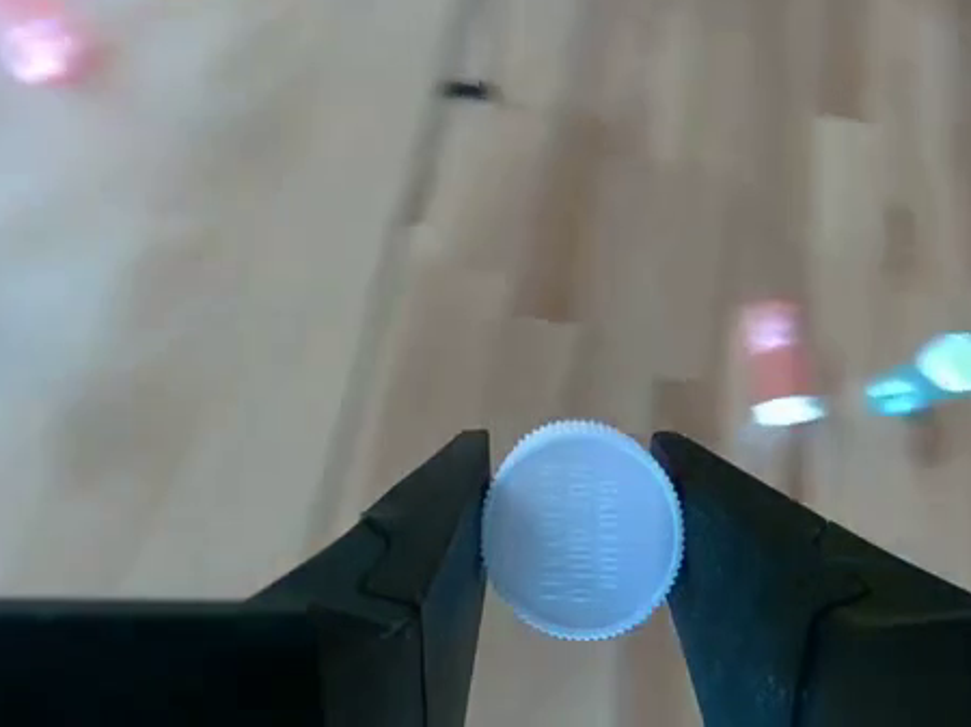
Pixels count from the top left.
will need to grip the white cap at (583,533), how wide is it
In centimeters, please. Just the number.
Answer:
2.6
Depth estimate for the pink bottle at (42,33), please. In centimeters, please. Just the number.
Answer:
23.5
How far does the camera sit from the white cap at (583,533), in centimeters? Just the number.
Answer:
8.9
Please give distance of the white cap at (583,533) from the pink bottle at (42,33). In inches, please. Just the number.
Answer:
10.2
